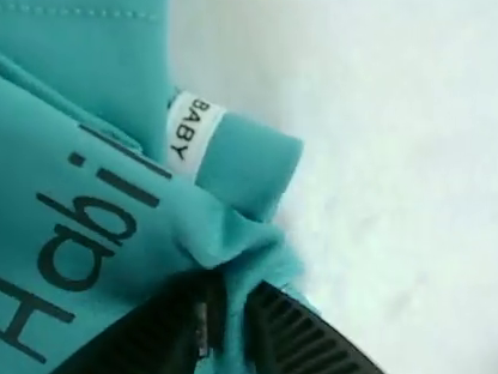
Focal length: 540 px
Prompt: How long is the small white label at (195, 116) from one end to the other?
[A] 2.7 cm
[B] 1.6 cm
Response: [B] 1.6 cm

